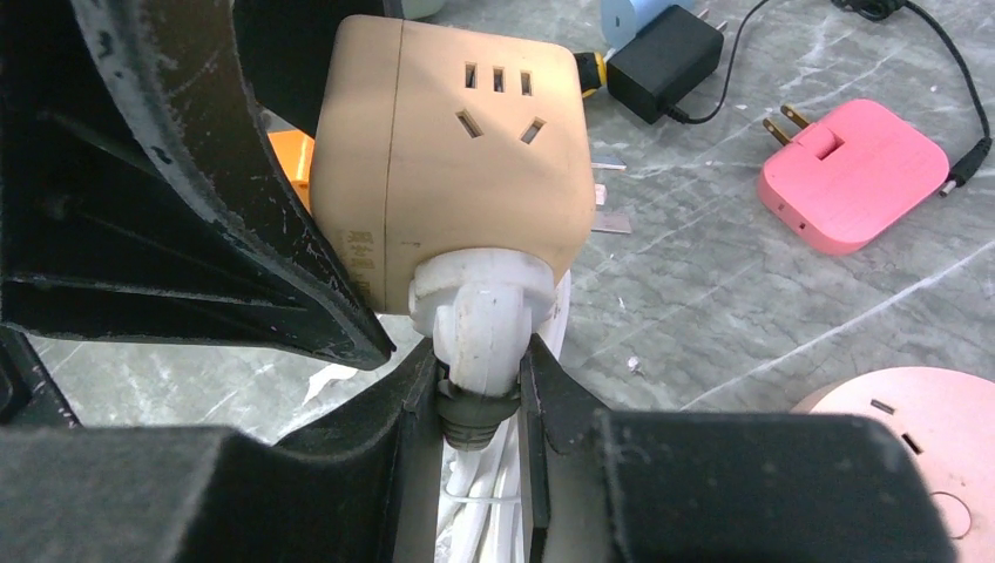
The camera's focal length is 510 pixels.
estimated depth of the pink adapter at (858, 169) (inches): 8.8
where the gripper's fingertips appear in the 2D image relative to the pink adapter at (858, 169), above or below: below
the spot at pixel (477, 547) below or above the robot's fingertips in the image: below
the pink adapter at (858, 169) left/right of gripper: right
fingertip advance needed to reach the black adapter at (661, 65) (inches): 6.4
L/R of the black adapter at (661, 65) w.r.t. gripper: right
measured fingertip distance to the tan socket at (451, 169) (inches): 2.4
